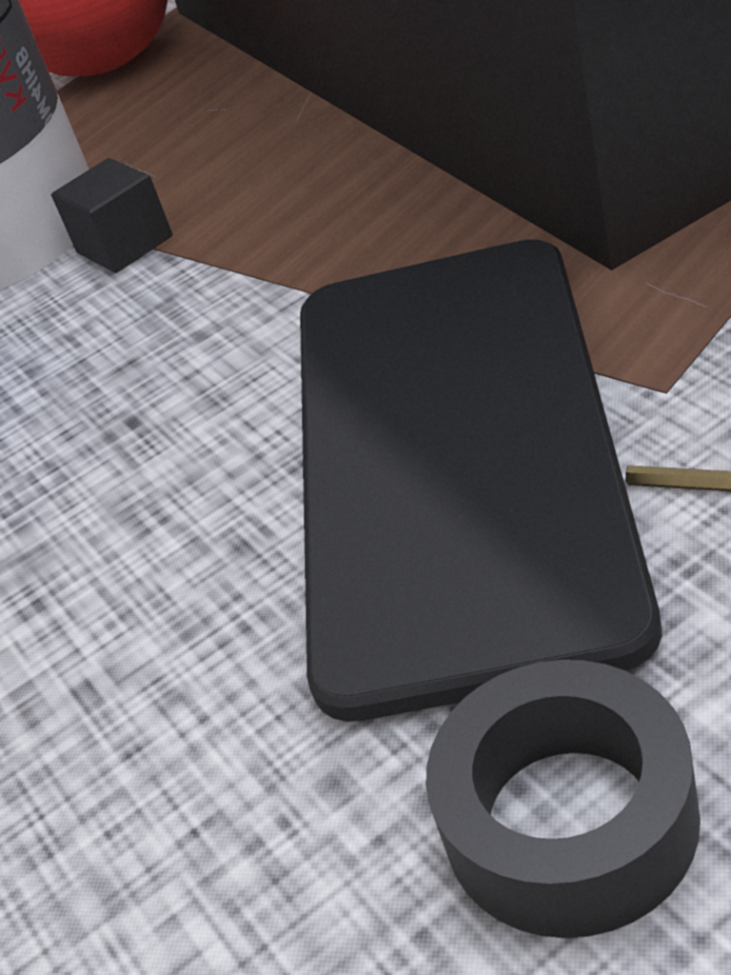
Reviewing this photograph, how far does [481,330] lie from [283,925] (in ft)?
0.57

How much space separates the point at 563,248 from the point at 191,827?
210 millimetres

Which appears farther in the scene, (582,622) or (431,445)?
(431,445)

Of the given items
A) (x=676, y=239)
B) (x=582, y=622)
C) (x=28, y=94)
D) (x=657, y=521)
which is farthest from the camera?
(x=28, y=94)

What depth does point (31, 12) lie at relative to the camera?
0.54 m

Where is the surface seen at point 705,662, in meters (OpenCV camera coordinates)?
(0.072, 0.037, 0.295)

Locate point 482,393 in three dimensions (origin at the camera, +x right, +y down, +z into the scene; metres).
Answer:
(0.030, -0.024, 0.362)

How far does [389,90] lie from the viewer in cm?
46.8

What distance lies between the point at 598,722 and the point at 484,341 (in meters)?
0.14

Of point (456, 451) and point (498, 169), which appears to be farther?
point (498, 169)

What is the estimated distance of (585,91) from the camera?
36.5cm

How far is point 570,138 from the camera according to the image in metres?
0.38

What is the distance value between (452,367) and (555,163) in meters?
0.07

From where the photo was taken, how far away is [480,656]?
0.979ft

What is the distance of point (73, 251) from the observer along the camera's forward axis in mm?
485

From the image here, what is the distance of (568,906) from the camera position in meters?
0.25

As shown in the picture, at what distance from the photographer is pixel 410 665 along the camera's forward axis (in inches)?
11.86
